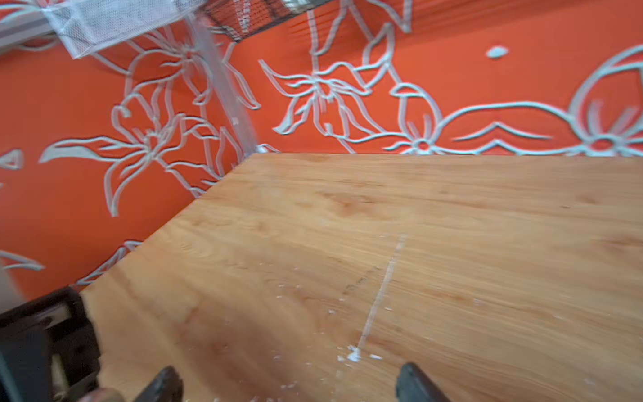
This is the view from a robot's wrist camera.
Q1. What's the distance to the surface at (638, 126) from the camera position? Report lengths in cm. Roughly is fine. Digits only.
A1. 41

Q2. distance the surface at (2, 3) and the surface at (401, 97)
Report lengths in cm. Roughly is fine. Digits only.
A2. 72

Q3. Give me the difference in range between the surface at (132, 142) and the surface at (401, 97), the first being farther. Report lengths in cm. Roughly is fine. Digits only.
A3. 10

